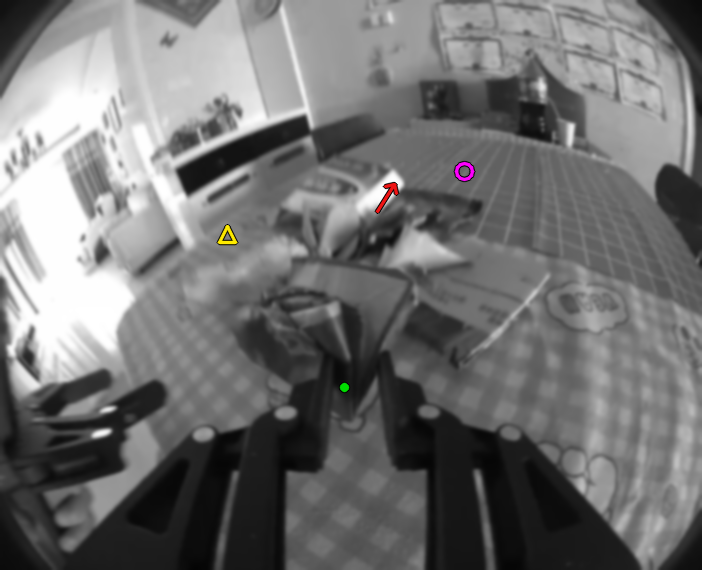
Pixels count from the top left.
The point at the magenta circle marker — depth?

about 16.8 inches

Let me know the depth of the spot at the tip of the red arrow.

about 12.4 inches

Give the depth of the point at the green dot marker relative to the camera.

about 4.4 inches

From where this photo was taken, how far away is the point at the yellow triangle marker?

about 15.7 inches

